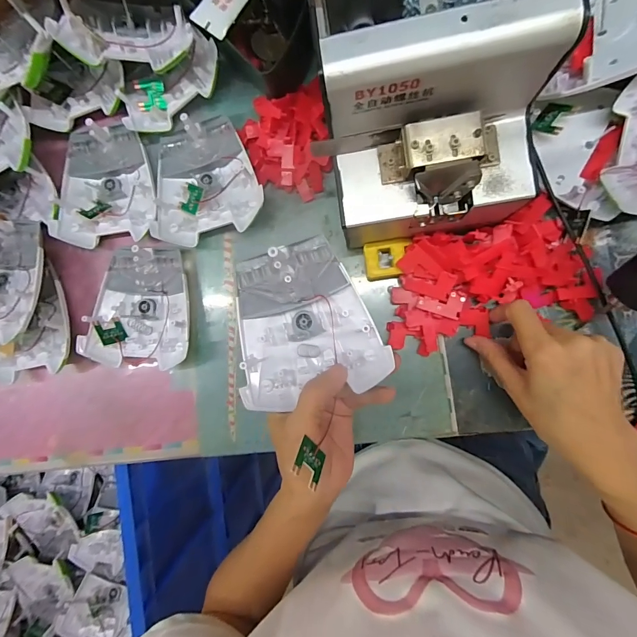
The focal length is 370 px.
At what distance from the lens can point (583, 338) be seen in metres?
0.240

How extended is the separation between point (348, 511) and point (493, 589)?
17.8 cm

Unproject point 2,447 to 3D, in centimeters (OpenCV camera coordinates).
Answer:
(-31.3, 12.7, 36.4)

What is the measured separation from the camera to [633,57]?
241mm

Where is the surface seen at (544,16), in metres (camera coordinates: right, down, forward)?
(0.103, -0.138, 0.168)

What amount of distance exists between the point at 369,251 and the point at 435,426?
0.160 meters

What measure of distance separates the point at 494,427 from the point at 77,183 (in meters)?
0.432

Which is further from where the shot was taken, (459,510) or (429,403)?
(459,510)

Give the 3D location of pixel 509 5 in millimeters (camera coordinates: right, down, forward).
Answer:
(88, -144, 169)

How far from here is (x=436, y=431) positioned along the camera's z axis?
316mm

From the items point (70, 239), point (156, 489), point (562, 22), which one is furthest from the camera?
point (156, 489)

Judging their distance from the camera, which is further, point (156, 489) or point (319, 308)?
point (156, 489)

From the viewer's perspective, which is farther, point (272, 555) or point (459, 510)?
point (459, 510)

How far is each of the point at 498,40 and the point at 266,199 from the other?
0.680 feet

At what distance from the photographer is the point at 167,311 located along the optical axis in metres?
0.334

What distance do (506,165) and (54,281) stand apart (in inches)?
15.32

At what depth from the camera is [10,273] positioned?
1.074 ft

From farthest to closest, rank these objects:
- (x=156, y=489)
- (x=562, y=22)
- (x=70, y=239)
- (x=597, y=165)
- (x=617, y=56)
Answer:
(x=156, y=489) → (x=70, y=239) → (x=597, y=165) → (x=617, y=56) → (x=562, y=22)

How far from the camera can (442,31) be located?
0.574 ft

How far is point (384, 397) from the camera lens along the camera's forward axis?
25.4 centimetres

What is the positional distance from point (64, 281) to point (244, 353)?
22.5 cm

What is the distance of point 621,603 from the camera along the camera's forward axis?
0.229m

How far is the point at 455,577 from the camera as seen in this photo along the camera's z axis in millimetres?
235
